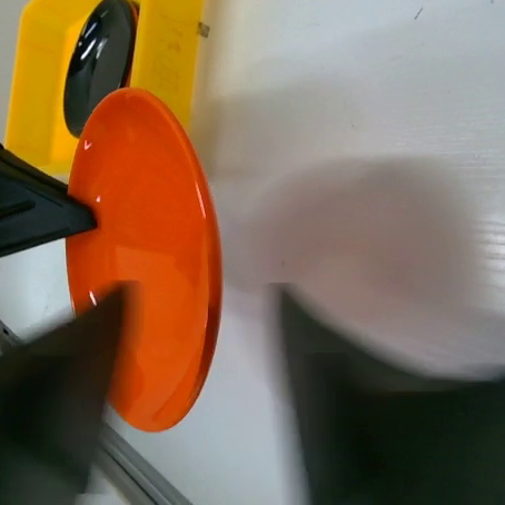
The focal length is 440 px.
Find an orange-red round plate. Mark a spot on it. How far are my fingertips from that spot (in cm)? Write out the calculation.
Where the fingertips would meet: pixel (200, 291), depth ≈ 14.9 cm
Orange-red round plate: pixel (137, 171), depth ≈ 21.8 cm
Ahead = object depth - fingertip depth = 21.8 - 14.9 = 6.9 cm
Right of the fingertips ≈ -3.4 cm
Down from the fingertips ≈ -5.1 cm
Distance = √(ahead² + right² + down²) = √(6.9² + (-3.4)² + (-5.1)²) = 9.2 cm
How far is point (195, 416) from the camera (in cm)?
33.9
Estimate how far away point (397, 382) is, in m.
0.06
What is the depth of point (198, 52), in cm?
38.2
